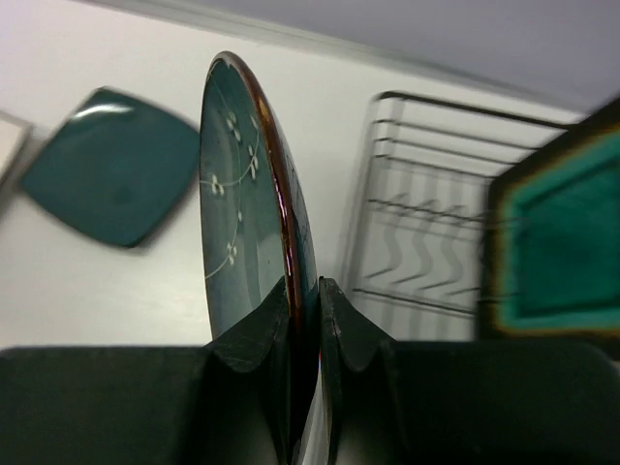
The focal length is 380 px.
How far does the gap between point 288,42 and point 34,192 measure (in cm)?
38.5

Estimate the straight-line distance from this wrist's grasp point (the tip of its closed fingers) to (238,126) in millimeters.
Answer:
84

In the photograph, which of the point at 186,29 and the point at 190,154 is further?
the point at 186,29

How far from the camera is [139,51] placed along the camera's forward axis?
545mm

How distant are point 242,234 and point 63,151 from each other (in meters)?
0.39

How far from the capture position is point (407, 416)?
0.03 meters

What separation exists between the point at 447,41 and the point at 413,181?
221 mm

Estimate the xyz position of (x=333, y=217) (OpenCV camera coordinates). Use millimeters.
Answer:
(32, -16, 457)

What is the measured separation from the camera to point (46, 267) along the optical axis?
444mm

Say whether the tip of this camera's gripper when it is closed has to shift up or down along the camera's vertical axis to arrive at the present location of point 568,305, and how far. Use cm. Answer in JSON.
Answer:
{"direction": "down", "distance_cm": 3.6}

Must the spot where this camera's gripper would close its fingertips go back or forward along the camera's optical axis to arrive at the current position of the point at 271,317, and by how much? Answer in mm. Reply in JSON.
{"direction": "back", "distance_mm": 50}

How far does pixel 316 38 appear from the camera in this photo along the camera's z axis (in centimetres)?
55.0

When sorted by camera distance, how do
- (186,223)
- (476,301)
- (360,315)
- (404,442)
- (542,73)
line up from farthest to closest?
(542,73)
(186,223)
(476,301)
(360,315)
(404,442)

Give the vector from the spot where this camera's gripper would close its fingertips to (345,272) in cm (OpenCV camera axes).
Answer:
(4.4, 2.7, 28.5)

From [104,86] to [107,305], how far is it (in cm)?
30.4

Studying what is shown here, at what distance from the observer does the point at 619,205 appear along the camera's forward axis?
0.26 meters

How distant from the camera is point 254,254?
193 millimetres

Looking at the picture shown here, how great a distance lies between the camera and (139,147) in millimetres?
471

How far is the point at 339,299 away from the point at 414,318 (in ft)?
1.07

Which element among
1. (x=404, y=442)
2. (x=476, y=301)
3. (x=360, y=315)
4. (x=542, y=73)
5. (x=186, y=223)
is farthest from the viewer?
(x=542, y=73)

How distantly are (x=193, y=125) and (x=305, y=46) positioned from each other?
197 millimetres

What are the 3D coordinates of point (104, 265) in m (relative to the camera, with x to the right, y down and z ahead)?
(-0.236, 0.041, 0.443)

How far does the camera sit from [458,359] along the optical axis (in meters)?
0.03

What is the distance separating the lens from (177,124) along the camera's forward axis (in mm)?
479

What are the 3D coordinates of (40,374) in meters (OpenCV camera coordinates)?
(-0.023, 0.012, 0.033)

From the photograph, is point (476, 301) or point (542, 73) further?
point (542, 73)
